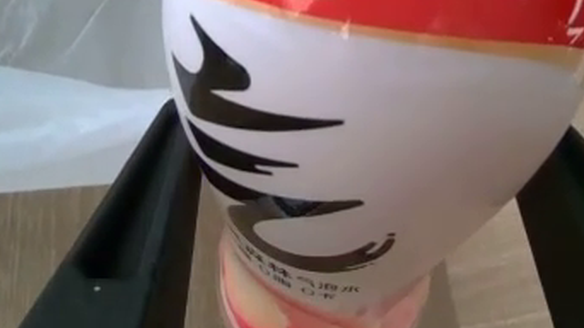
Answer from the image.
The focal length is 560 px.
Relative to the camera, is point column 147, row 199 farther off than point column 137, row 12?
no

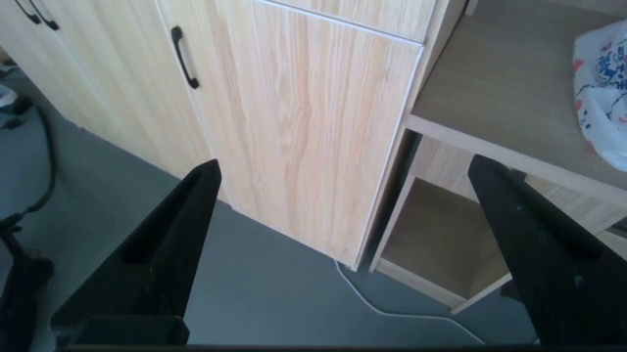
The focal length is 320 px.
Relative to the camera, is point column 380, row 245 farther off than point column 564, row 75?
yes

